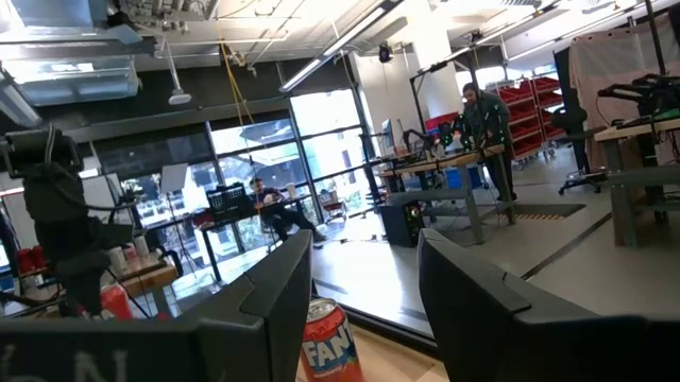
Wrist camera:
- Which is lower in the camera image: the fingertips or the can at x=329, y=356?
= The can at x=329, y=356.
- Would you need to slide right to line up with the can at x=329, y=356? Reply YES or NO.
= NO.
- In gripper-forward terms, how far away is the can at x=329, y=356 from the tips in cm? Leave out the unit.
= 18.1
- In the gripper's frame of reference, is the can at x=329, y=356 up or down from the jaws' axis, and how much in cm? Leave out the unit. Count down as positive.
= +23.3
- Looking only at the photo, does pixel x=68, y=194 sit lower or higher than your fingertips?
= Higher.
